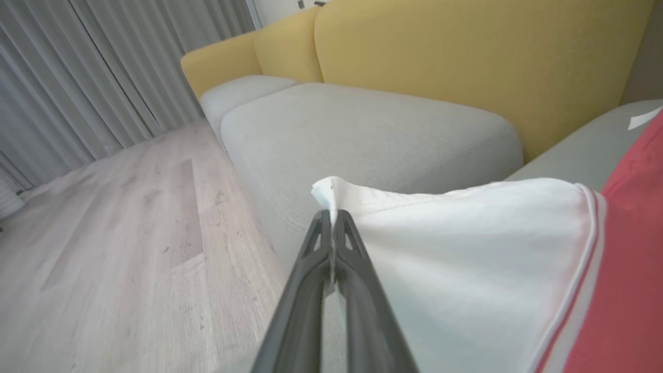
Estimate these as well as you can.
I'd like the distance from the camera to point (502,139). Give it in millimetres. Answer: Point (502,139) sits about 513 millimetres away.
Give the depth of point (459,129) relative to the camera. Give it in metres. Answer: It's roughly 0.517 metres from the lens.
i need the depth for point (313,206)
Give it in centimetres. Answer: Point (313,206) sits about 43.2 centimetres away.
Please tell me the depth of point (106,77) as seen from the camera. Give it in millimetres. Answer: It's about 2404 millimetres away.
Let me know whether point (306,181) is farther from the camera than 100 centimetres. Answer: no
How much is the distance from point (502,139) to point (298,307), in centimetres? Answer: Close to 59.6 centimetres.
